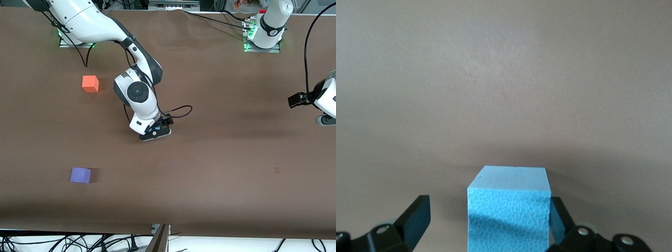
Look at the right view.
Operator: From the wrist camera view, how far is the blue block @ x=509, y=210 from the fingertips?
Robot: 1.0 in
